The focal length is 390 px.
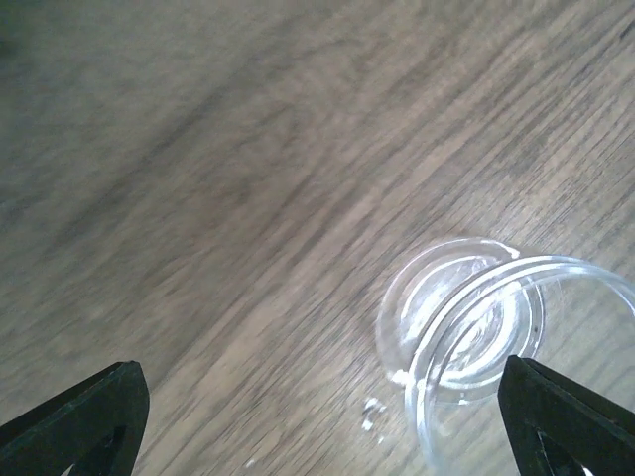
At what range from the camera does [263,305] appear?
6.43 inches

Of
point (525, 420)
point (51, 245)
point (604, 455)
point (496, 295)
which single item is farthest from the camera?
point (496, 295)

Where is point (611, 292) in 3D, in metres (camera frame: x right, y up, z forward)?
(0.135, -0.024, 0.178)

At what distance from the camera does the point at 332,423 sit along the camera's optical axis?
0.174 metres

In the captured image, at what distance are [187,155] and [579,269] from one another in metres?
0.178

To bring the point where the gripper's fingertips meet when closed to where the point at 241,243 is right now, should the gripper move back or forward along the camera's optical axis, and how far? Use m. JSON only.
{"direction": "forward", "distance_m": 0.064}

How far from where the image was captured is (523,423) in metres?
0.085

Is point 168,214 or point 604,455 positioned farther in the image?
point 168,214

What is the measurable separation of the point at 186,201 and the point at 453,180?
0.363ft

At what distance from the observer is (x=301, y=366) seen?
0.169m

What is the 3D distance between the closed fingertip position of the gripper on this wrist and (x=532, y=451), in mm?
47

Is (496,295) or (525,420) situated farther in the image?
(496,295)

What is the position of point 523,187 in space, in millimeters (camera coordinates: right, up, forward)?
(87, 23, 167)

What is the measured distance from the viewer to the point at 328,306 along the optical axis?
6.54 inches

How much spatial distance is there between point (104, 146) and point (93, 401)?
108 mm

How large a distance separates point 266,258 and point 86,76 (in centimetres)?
9.7

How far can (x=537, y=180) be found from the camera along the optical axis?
167 millimetres

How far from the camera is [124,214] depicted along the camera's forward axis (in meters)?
0.153

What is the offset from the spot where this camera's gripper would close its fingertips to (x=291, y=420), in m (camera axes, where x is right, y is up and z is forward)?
(-0.014, -0.045, 0.077)

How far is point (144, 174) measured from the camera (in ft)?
0.497

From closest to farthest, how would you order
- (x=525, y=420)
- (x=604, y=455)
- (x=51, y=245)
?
(x=604, y=455) → (x=525, y=420) → (x=51, y=245)

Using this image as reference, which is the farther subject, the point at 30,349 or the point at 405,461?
the point at 405,461

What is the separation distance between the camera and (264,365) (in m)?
0.167

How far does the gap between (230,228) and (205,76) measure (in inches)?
2.34

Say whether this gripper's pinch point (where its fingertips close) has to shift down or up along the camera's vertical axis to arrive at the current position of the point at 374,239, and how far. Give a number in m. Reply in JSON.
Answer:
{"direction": "up", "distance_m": 0.036}

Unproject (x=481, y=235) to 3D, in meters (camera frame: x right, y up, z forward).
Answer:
(0.070, 0.003, 0.168)

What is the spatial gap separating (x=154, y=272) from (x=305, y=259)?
6.1 centimetres
